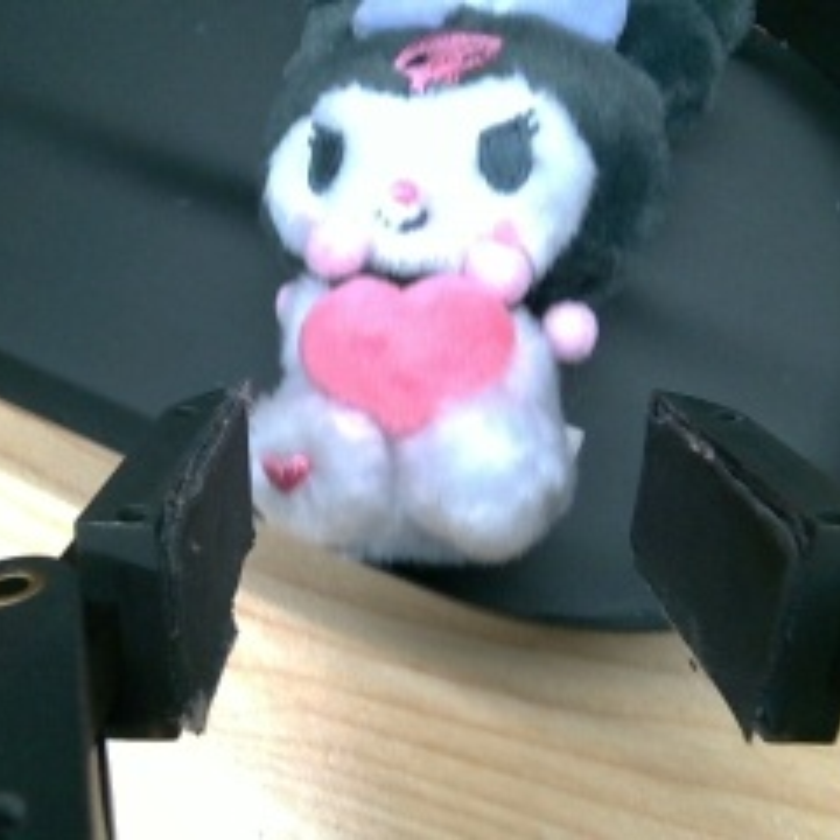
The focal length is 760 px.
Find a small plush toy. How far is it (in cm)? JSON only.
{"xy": [474, 117], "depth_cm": 12.1}
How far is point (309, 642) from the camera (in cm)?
15.1
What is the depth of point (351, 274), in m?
0.123
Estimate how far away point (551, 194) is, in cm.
11.7
